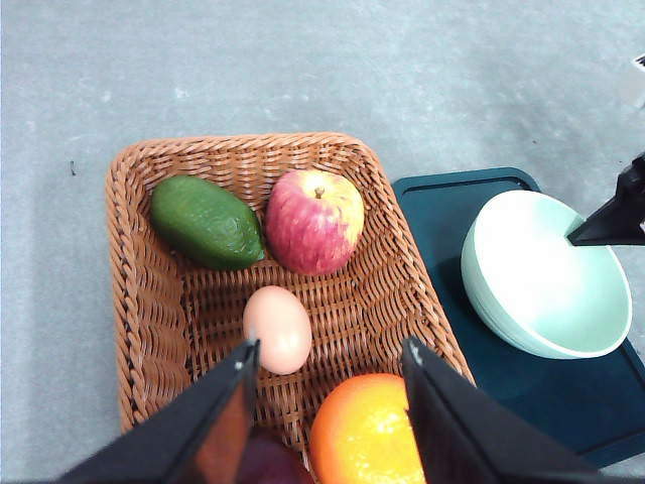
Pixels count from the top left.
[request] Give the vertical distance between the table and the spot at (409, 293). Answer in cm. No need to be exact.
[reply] It's 5cm up.
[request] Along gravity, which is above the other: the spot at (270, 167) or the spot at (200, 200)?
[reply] It's the spot at (200, 200).
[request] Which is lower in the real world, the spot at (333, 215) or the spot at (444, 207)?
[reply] It's the spot at (444, 207).
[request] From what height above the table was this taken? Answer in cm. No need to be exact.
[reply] It's 32cm up.
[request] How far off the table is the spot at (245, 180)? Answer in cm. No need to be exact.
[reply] Its height is 3cm.
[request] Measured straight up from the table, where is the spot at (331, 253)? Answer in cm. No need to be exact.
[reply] It's 6cm up.
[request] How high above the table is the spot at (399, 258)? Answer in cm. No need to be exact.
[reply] Its height is 6cm.
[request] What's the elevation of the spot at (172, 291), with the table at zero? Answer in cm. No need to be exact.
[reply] It's 2cm up.
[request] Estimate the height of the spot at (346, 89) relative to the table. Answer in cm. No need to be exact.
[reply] Its height is 0cm.
